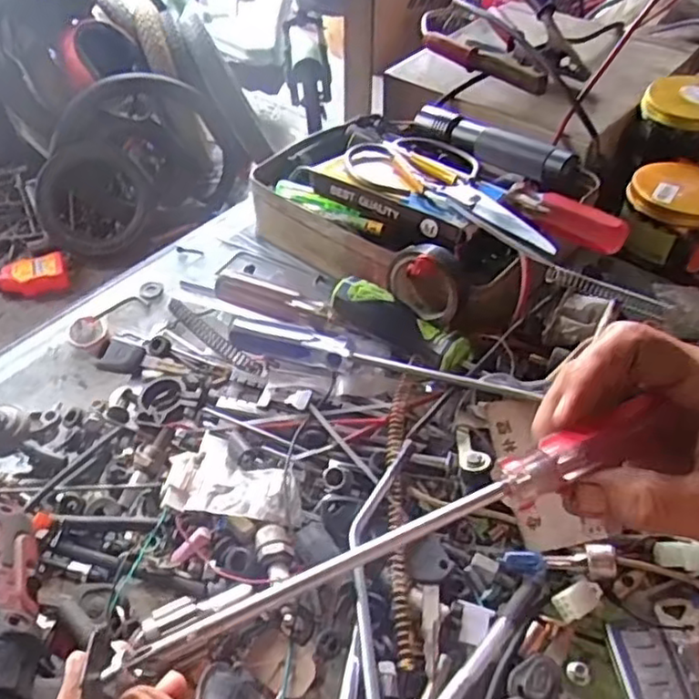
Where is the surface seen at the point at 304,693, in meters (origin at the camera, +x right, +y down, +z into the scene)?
(-0.023, 0.172, 0.335)

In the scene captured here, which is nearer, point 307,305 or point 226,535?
point 226,535

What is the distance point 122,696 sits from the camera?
8.33 inches

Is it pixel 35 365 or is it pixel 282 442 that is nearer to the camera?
pixel 282 442

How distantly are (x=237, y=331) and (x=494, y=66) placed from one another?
14.95 inches

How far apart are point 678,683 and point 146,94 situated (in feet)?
7.579

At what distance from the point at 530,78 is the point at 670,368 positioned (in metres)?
0.439

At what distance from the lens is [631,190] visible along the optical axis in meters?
0.583

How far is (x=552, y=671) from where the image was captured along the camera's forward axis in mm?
340

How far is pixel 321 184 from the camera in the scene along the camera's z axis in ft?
1.760

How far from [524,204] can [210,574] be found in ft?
1.163

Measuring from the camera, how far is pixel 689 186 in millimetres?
572

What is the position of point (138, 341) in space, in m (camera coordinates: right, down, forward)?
(-0.162, -0.006, 0.505)

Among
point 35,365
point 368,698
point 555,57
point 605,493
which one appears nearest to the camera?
point 605,493

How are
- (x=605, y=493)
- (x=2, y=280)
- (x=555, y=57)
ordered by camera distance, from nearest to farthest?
(x=605, y=493), (x=555, y=57), (x=2, y=280)

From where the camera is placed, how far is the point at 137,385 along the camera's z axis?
472 millimetres

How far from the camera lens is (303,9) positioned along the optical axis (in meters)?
2.524

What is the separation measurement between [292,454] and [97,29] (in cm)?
217.5

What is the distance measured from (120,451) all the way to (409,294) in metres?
0.233

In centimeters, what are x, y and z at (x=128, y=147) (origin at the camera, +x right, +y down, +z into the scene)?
(-77.4, -70.9, 230.0)

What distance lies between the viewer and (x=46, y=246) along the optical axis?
220.0cm

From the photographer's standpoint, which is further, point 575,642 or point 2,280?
point 2,280

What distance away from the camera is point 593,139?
599 mm
